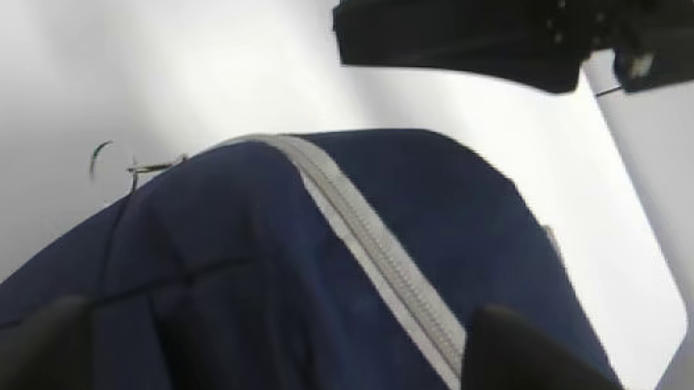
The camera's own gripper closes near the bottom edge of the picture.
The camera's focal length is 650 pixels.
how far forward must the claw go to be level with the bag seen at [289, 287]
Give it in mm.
41
